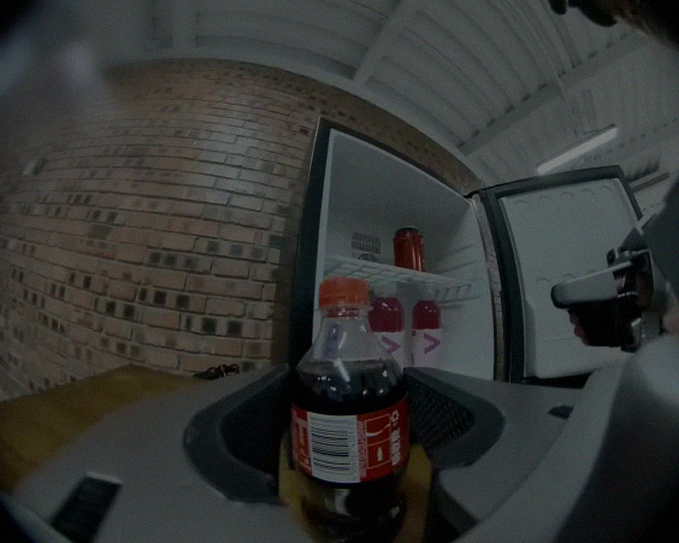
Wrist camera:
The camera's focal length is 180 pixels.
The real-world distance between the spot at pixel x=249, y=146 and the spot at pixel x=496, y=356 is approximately 105 centimeters.
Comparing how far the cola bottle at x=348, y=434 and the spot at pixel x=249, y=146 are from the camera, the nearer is the cola bottle at x=348, y=434.
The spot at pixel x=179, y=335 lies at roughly 42 centimeters from the camera.
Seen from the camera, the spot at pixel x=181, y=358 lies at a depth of 41 centimeters.
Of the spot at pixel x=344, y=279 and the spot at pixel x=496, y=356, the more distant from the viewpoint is the spot at pixel x=496, y=356.
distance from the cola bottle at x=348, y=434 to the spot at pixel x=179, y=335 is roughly 60 centimeters
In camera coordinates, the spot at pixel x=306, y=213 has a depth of 19 centimeters.
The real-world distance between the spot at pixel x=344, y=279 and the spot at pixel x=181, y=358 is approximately 62 centimeters.
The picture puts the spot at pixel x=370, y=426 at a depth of 8 centimeters.
